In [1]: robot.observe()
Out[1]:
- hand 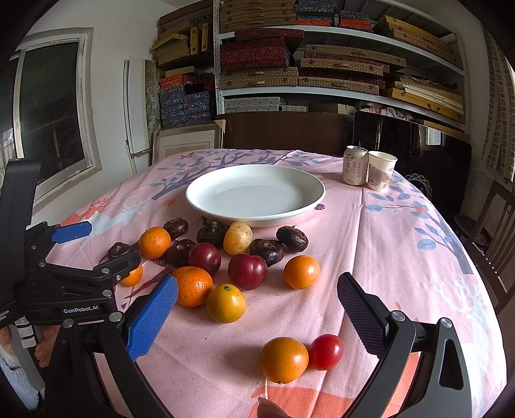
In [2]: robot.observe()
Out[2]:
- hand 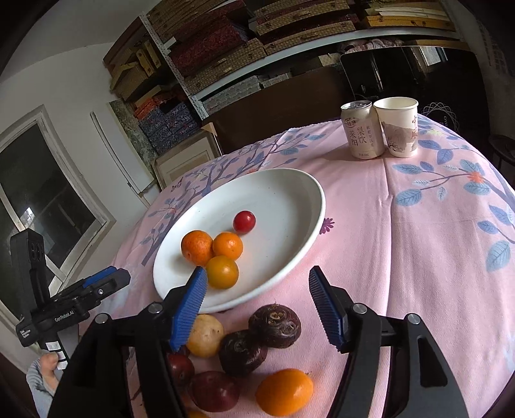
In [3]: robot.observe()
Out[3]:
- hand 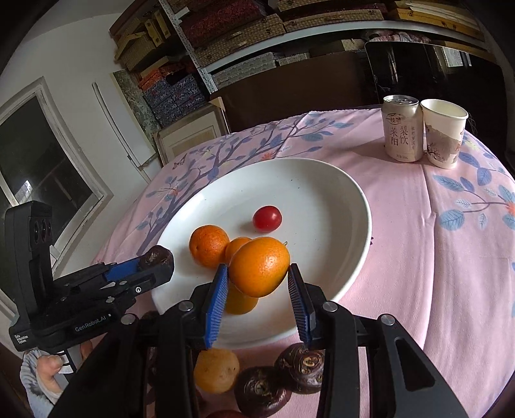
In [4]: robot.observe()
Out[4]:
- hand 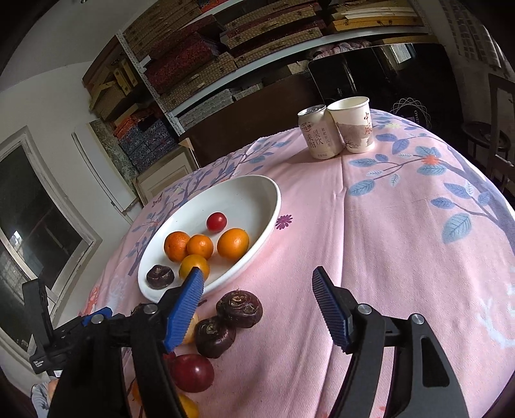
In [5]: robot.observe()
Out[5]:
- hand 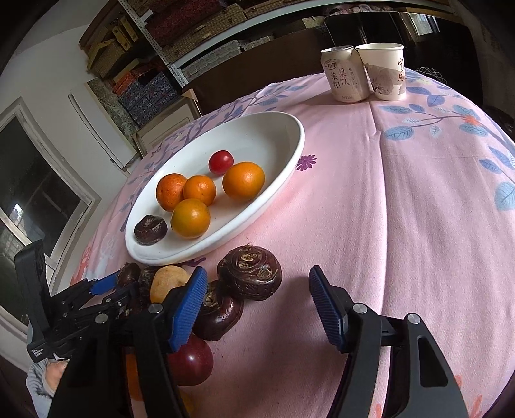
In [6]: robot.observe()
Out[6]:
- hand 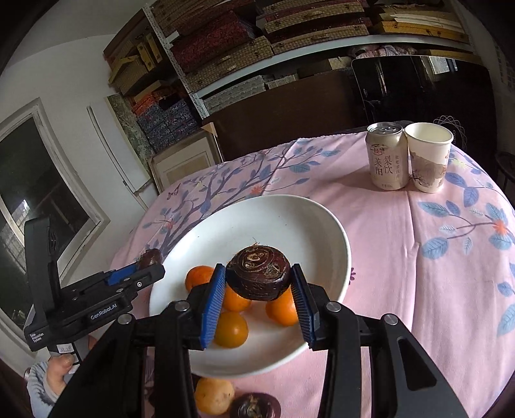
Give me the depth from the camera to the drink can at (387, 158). 21.5 cm
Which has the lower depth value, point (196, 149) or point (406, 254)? Point (406, 254)
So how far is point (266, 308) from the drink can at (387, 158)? 23.4 cm
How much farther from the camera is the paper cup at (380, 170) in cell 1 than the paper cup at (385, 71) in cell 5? 20.9 cm
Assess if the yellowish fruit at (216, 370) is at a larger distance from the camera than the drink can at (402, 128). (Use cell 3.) No
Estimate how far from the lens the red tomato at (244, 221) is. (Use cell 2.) 26.1 cm
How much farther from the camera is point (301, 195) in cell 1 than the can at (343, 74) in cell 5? 17.4 cm
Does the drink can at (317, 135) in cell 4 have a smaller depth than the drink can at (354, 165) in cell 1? Yes
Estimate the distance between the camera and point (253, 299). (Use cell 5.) 11.4 cm
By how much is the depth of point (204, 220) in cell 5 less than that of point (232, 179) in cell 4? 19.4 cm
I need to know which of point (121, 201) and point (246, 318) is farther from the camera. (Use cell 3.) Point (121, 201)
